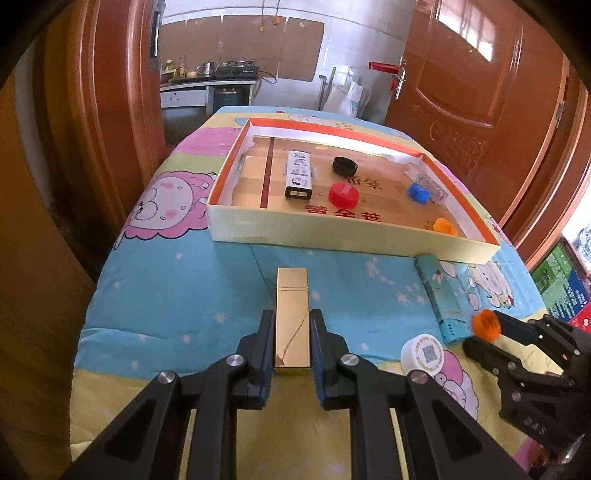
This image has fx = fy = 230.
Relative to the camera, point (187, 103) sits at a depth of 4.1 ft.
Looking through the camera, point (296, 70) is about 5.0 ft away.
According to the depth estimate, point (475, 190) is 1.8 ft from the camera.
